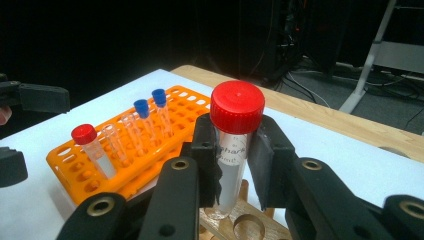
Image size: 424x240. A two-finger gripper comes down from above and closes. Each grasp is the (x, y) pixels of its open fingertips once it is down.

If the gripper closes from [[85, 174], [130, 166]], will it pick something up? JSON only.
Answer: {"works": false, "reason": "misses"}

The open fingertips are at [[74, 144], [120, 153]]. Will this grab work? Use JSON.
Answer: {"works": true}

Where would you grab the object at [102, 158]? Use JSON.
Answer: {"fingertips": [[59, 164], [125, 141]]}

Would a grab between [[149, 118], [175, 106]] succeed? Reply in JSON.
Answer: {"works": true}

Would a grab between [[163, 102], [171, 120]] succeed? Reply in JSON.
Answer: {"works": true}

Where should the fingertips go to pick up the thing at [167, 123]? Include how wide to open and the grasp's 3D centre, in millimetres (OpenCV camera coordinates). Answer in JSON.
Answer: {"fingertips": [[146, 116], [179, 107]], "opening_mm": 44, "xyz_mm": [-62, -11, 282]}

